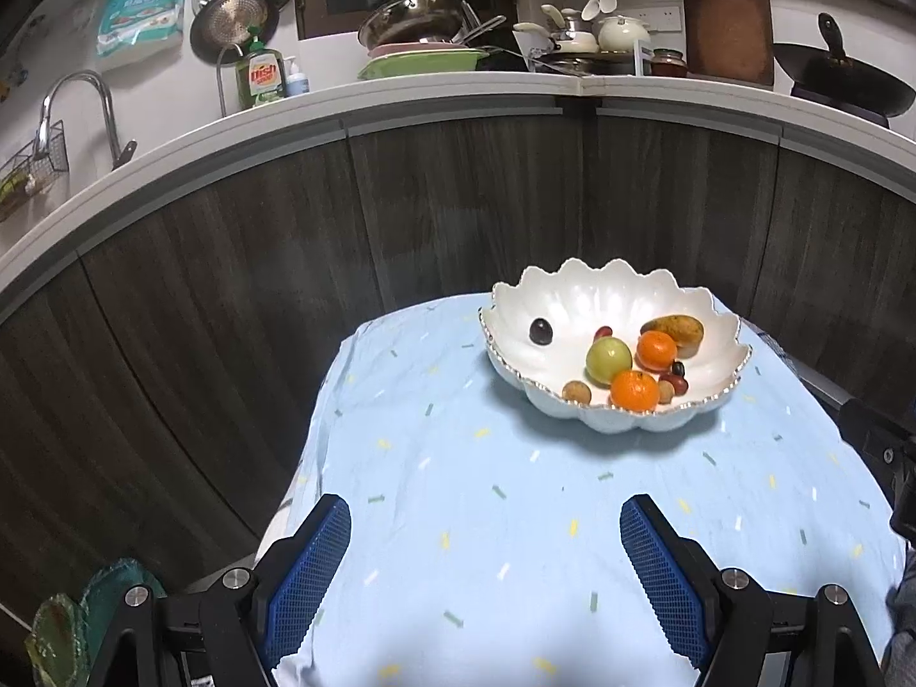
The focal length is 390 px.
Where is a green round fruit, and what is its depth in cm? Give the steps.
Position in the image: (609, 358)
Endpoints: (588, 373), (626, 344)
Apparent span = sqrt((626 - 588)^2 + (373 - 344)^2) = 48 px
Real span ≈ 4.8 cm
Distance from the camera = focal length * real span / apparent span = 390 * 4.8 / 48 = 39.0 cm
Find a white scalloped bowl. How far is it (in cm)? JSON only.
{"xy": [580, 297], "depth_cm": 49.0}
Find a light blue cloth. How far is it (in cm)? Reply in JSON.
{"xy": [484, 505], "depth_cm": 30.7}
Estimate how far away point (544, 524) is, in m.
0.290
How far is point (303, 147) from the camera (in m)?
0.398
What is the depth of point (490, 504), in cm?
30.7
